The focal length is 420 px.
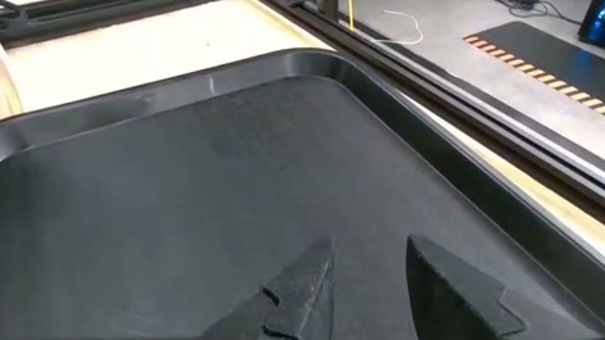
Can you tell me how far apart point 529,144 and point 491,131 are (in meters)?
0.031

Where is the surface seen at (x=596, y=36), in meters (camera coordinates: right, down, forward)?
(1.739, -0.792, 2.336)

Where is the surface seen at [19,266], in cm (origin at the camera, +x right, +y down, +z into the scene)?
(-17.6, 6.0, 27.2)

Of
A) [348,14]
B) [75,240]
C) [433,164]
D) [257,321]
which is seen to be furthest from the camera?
[348,14]

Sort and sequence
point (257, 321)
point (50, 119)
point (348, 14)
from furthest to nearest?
1. point (348, 14)
2. point (50, 119)
3. point (257, 321)

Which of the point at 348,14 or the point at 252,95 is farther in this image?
the point at 348,14

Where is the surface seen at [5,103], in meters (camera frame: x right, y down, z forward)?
(-0.276, -0.062, 0.411)

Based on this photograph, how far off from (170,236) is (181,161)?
0.077 metres

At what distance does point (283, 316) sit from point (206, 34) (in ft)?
1.635

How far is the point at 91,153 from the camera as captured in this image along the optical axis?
0.352 m

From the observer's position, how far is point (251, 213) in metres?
0.297

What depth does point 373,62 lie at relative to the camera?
1.406ft

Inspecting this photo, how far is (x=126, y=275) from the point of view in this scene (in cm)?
26.4

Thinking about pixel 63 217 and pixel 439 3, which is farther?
pixel 439 3

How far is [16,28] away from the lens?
19.56 inches

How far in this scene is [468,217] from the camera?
288mm

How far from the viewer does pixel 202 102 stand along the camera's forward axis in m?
0.405

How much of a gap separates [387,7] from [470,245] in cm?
280.8

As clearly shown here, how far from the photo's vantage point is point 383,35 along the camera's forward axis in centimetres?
248.4

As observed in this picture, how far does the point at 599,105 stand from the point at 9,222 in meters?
2.279

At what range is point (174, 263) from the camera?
269 mm

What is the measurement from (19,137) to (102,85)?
3.88 inches

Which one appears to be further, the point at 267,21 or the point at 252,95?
the point at 267,21
